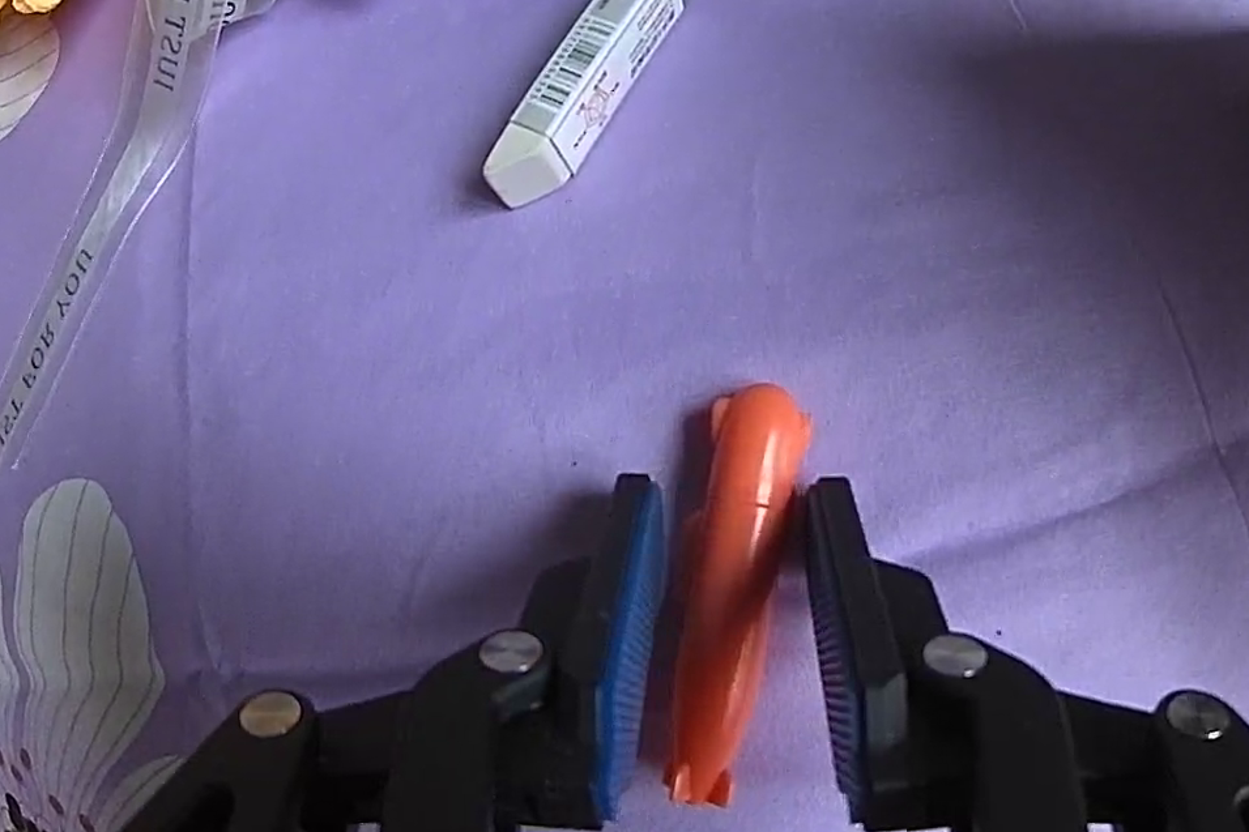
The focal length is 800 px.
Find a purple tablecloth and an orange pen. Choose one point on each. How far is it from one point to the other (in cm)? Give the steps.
Purple tablecloth: pixel (1002, 256), depth ≈ 13.6 cm
Orange pen: pixel (741, 570), depth ≈ 11.0 cm
Offset in the image plane ≈ 6.5 cm
Depth offset = 13.6 − 11.0 = 2.6 cm
Distance = √(offset in the image plane² + depth offset²) = √(6.5² + 2.6²) = 7.0 cm
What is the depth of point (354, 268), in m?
0.147
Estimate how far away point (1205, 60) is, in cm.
14.5
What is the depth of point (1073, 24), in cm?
15.1
